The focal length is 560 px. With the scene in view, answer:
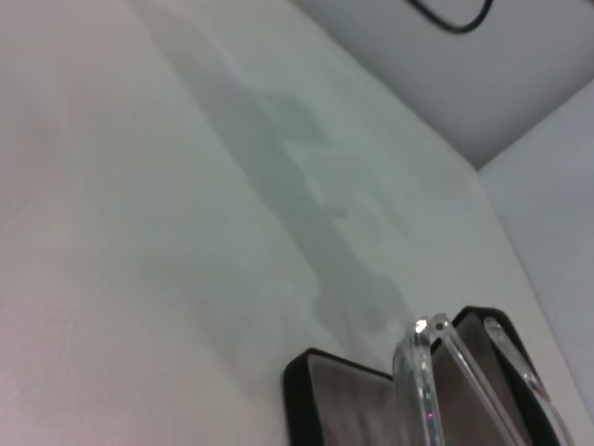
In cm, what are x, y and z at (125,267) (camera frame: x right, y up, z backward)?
(-6.9, -1.6, -22.0)

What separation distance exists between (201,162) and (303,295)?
0.300ft

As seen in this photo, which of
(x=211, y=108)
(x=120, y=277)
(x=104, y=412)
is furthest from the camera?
(x=211, y=108)

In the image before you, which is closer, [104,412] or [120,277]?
[104,412]

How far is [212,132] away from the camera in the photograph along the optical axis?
0.336 m

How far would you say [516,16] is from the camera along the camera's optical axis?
2.132 ft

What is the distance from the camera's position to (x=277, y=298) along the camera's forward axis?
0.900 ft

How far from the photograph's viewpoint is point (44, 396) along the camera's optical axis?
0.167 metres

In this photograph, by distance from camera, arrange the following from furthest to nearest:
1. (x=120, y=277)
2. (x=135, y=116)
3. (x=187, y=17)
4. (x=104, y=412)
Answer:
1. (x=187, y=17)
2. (x=135, y=116)
3. (x=120, y=277)
4. (x=104, y=412)

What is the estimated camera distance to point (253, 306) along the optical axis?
0.847ft

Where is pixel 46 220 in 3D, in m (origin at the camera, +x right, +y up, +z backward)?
(-0.094, 0.002, -0.208)

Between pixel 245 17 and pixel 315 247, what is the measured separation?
0.271 m

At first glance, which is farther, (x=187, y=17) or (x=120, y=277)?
(x=187, y=17)

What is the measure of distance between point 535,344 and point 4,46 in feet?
1.541

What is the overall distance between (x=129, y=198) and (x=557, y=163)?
0.555 m

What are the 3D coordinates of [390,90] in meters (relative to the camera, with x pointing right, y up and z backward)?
(0.109, 0.168, -0.704)

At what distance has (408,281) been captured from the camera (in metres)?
0.393

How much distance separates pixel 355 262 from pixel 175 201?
13.2 centimetres

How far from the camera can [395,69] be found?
68.7 centimetres

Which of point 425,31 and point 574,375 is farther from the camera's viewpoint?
point 425,31

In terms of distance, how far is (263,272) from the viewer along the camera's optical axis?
279 mm

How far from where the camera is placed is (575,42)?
2.202 ft

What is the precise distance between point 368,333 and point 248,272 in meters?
0.083
